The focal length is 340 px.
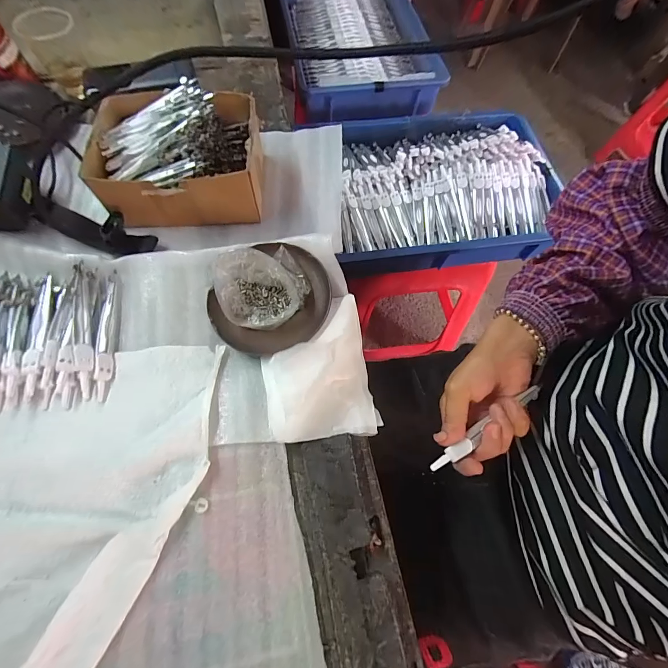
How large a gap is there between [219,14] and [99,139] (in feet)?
1.217

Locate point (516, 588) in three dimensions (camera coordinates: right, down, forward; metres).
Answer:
(0.177, 0.247, 0.332)

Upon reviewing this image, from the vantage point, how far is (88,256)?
0.347m

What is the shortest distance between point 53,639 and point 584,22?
2.271m

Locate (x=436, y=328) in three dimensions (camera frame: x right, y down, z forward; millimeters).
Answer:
(307, -17, 1026)

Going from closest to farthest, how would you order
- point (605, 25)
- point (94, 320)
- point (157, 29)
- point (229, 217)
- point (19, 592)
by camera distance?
point (19, 592) → point (94, 320) → point (229, 217) → point (157, 29) → point (605, 25)

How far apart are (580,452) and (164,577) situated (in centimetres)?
35.4

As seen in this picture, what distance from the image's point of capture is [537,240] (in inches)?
20.04

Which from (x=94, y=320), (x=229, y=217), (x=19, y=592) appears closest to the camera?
(x=19, y=592)

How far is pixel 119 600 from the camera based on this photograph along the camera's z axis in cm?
24.0

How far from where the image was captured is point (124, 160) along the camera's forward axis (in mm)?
338

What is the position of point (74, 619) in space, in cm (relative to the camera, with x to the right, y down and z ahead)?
(-17.7, 19.5, 23.3)

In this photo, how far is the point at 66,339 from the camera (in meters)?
0.302

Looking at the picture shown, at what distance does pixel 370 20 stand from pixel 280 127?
539mm

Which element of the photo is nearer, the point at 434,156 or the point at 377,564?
the point at 377,564

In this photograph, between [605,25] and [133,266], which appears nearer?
[133,266]

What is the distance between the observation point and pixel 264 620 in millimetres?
243

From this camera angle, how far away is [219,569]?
0.255 meters

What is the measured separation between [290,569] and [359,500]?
0.236 ft

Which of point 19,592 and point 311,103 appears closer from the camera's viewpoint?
point 19,592

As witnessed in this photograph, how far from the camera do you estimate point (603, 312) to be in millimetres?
341

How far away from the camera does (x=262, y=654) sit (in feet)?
0.776

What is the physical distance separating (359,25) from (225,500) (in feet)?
3.095
